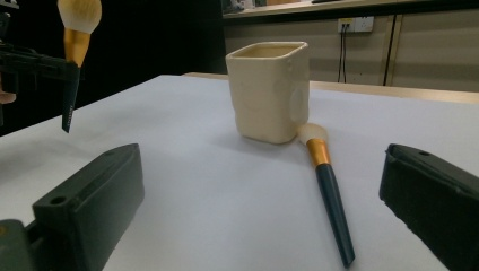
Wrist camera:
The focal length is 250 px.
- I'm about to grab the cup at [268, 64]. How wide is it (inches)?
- 3.8 inches
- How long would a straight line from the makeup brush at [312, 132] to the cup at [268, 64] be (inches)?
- 3.8 inches
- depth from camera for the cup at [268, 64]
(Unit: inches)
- 10.0 inches
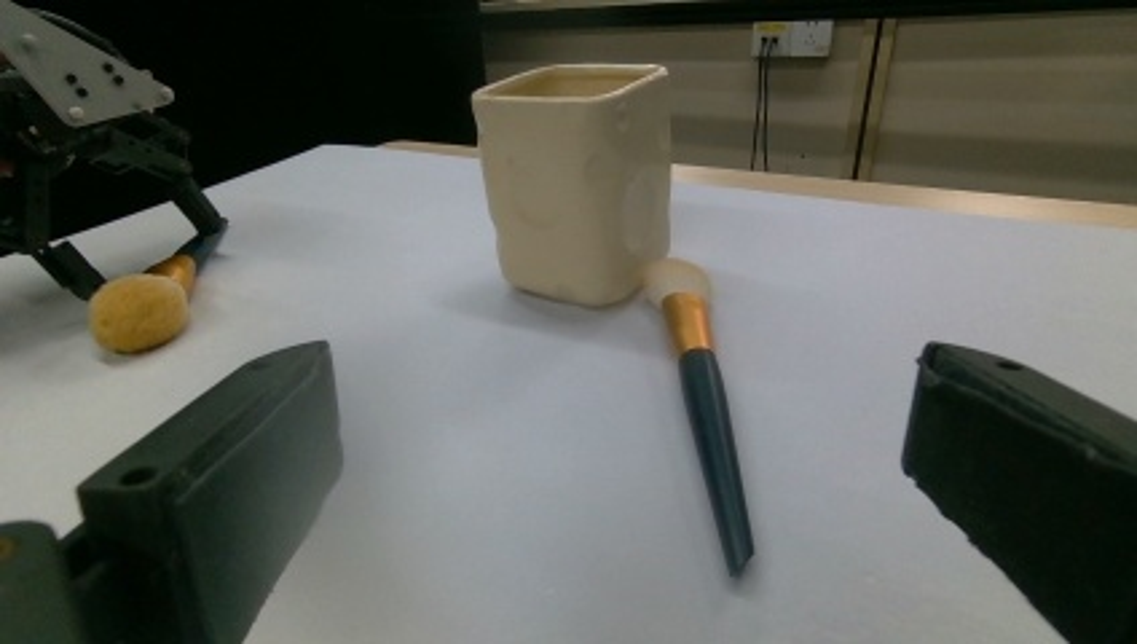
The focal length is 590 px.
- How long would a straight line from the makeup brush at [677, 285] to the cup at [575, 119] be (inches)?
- 3.7 inches
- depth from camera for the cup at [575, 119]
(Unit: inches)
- 10.0 inches
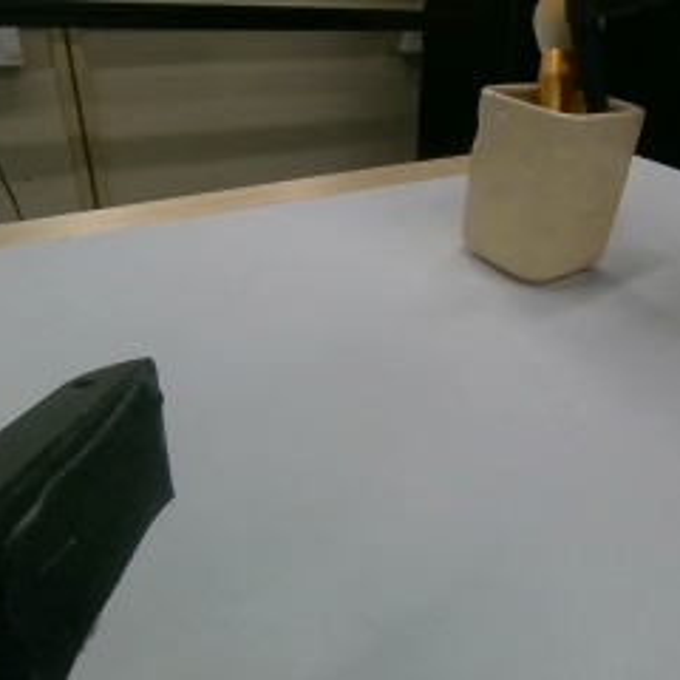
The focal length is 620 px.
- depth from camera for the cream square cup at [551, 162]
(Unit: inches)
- 14.0 inches
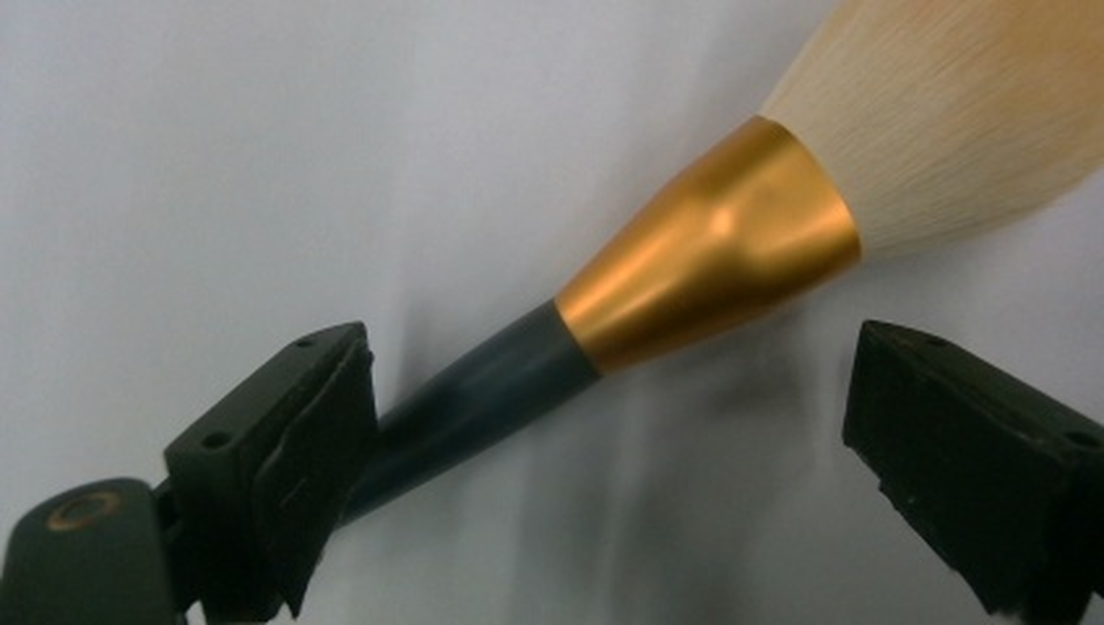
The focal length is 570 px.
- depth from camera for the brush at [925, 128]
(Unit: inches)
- 3.0 inches
